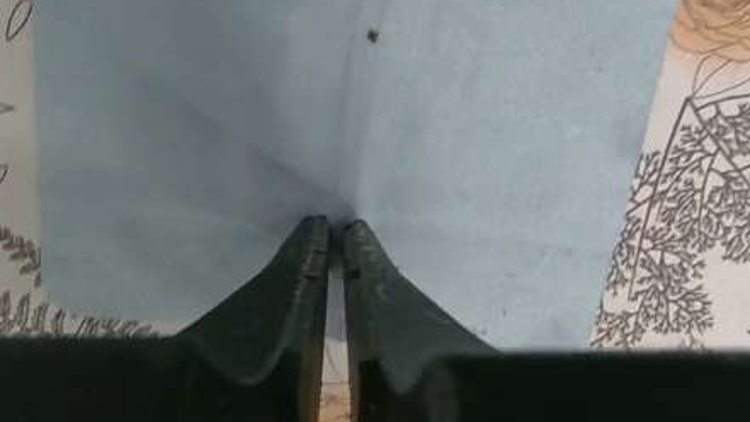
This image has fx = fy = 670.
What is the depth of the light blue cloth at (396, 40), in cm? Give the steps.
Actual size ≈ 13.4 cm
Edge pixels: (38, 40), (664, 40)
Apparent size = 664 - 38 = 626 px
Depth = focal length * actual size / apparent size = 670 * 13.4 / 626 = 14.3 cm
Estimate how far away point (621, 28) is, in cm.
14.2
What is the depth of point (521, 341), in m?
0.162
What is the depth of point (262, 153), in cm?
14.7
